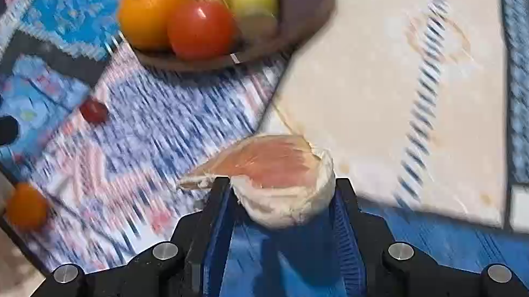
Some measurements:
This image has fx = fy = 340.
### Which of the red tomato at (202,31) or the peeled pomelo segment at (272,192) could a straight wire from the camera reach using the shorter length?
The peeled pomelo segment

### If pixel rows were numbered from the bottom of the photo upward, which of the red tomato at (202,31) or the peeled pomelo segment would sit on a lower-numbered row?
The peeled pomelo segment

### Would an on-camera flash light the peeled pomelo segment more strongly than the red tomato at (202,31)?
Yes

### Scanning this photo from top to bottom, which of the peeled pomelo segment or the red tomato at (202,31) do you reach last?
The peeled pomelo segment

